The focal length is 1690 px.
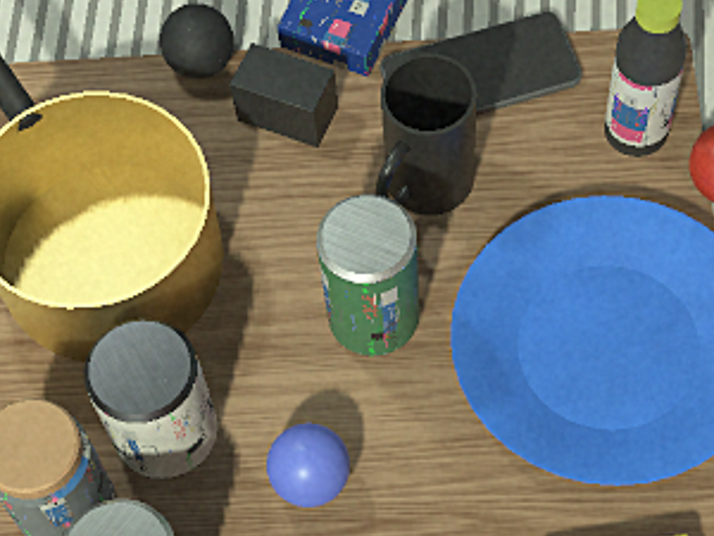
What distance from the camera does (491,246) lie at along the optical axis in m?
1.218

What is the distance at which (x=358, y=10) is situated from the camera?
131.0 centimetres

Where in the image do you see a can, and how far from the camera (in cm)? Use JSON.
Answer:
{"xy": [151, 396], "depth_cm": 108.0}

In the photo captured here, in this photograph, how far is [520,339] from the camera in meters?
1.202

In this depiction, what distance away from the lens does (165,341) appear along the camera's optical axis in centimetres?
109.7

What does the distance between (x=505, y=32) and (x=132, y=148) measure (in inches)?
11.84

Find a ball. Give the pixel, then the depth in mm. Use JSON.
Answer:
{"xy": [196, 41], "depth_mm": 1276}

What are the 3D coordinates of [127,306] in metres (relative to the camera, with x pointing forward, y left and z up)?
(1.140, 0.154, -0.026)

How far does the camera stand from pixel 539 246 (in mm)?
1225

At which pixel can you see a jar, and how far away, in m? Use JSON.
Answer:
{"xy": [41, 468], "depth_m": 1.054}

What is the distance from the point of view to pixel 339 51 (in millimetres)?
1300

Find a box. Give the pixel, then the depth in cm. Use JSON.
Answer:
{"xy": [343, 10], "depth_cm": 131.1}

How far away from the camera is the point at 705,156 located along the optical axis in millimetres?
1212

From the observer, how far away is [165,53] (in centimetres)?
129.1

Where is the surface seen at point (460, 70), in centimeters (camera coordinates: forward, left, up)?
(118.4, -7.2, 13.6)
